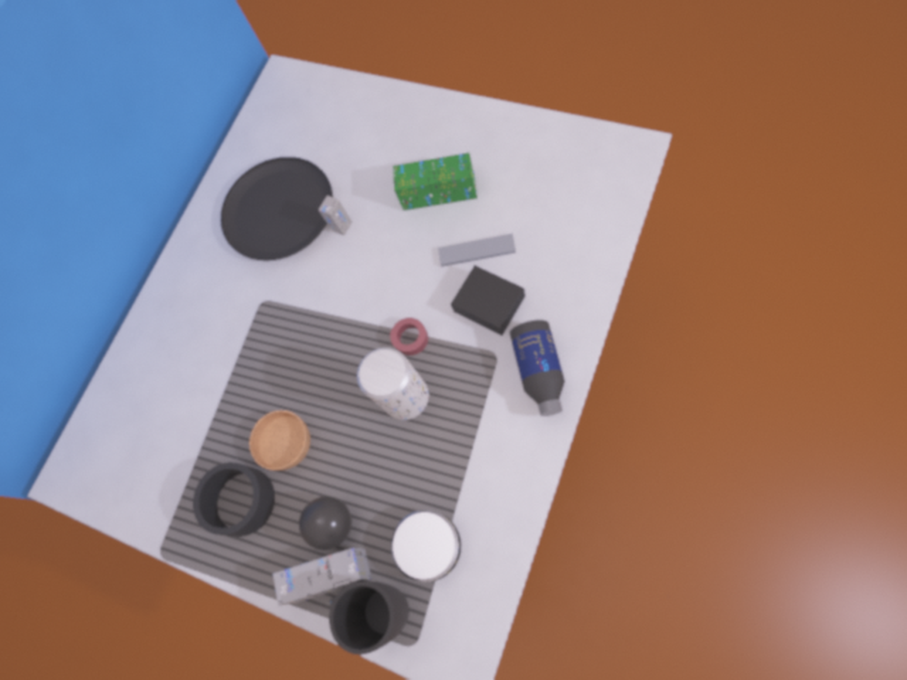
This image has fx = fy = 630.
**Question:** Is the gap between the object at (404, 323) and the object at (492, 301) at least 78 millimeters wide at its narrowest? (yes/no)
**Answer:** No

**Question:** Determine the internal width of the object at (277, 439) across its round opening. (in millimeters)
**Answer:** 78 millimeters

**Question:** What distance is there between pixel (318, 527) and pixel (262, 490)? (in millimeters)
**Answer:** 107 millimeters

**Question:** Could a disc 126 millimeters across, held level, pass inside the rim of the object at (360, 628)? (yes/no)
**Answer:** No

